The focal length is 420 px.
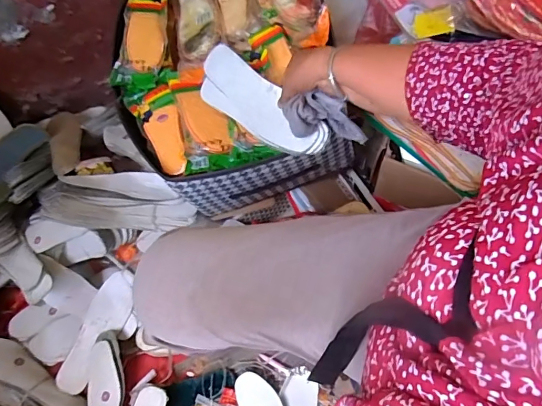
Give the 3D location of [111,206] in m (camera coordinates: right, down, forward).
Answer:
(-0.282, 0.006, 0.764)

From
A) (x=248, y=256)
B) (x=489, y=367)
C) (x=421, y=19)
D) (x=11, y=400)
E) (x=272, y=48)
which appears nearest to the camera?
(x=489, y=367)

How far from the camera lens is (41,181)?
2.708 ft

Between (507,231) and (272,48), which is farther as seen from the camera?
(272,48)

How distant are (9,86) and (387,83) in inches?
34.85

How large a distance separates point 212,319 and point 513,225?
0.857 feet

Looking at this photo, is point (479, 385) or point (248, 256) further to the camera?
point (248, 256)

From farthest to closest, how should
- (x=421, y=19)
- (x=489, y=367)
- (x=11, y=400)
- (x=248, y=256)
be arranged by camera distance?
(x=11, y=400) → (x=421, y=19) → (x=248, y=256) → (x=489, y=367)

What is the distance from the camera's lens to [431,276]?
0.261 m

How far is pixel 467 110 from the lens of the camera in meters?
0.388

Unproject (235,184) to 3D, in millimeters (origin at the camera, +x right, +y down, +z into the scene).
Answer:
(-53, -28, 647)

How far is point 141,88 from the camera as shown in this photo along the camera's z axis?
2.301 feet

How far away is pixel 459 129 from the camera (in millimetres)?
403

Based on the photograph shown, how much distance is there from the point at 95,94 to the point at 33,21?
0.217 metres

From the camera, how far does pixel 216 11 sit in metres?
0.711

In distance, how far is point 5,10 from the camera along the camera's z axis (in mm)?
835

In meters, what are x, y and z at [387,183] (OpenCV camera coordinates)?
(0.195, -0.032, 0.690)

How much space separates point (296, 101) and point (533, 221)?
14.77 inches

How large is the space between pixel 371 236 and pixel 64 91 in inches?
35.71

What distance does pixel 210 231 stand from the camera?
41.5 cm

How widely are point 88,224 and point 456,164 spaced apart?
601 millimetres

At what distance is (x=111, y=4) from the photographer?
3.024 feet

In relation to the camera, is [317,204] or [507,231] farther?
[317,204]
